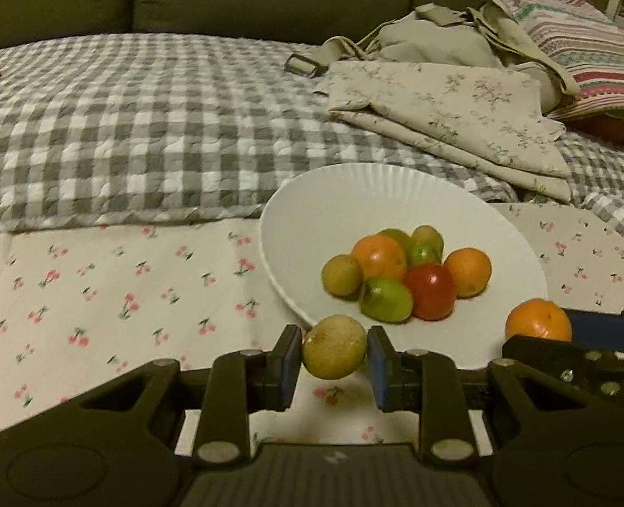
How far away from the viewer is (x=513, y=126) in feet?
1.489

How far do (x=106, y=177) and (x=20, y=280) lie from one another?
10.8 centimetres

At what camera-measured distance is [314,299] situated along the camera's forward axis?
23.7cm

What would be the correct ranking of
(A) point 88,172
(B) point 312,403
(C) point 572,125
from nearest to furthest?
1. (B) point 312,403
2. (A) point 88,172
3. (C) point 572,125

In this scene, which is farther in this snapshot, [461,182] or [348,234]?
[461,182]

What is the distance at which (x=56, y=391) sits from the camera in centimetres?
18.7

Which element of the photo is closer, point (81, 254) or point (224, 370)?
point (224, 370)

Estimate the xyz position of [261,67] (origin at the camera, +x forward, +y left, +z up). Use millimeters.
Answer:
(526, 75, 267)

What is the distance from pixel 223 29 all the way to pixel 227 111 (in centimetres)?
43.3

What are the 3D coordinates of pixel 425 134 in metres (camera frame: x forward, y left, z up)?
(0.386, -0.116, 0.122)

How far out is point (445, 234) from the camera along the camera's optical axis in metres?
0.323

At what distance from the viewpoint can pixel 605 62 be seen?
464 millimetres

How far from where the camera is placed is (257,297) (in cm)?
26.4

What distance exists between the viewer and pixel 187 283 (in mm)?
264

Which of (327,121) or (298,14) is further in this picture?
(298,14)

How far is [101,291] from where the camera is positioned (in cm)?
24.7

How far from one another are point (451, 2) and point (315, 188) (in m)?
0.714

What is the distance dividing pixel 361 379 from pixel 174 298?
5.17 inches

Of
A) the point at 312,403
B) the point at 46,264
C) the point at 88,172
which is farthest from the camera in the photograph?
the point at 88,172

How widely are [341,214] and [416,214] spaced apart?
0.224 ft

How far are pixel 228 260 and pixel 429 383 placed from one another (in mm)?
215

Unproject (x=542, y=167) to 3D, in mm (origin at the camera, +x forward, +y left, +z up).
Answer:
(395, -265, 98)

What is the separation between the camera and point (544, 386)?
76 millimetres
